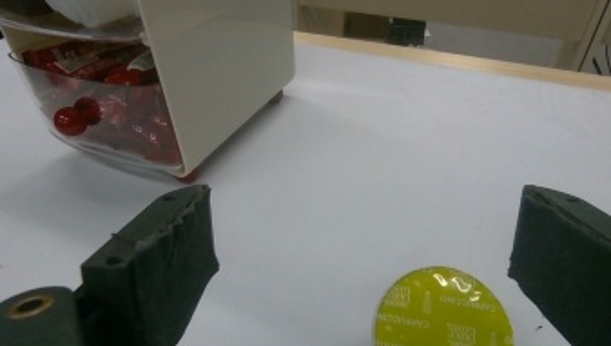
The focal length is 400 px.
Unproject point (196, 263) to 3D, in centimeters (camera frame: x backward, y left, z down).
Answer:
(-8.5, 2.3, 1.9)

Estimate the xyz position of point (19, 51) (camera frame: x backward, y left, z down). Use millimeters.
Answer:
(-255, 179, -76)

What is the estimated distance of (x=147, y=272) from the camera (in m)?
0.068

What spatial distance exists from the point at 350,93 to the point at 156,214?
31.3cm

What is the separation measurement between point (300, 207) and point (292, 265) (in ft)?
0.152

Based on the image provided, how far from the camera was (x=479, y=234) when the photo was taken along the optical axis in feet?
0.758

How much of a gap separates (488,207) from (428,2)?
5.043 feet

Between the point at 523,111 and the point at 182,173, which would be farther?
the point at 523,111

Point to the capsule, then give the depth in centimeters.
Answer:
[445,332], 14.6 centimeters

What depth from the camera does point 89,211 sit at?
0.260m

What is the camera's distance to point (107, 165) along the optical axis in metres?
0.298

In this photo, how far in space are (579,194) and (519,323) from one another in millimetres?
121

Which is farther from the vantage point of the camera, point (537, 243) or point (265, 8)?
point (265, 8)

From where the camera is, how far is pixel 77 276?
22.0cm

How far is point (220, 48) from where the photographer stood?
252 mm

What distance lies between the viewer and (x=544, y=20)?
1405mm

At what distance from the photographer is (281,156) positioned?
29.7 centimetres

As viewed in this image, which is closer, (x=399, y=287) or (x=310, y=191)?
(x=399, y=287)
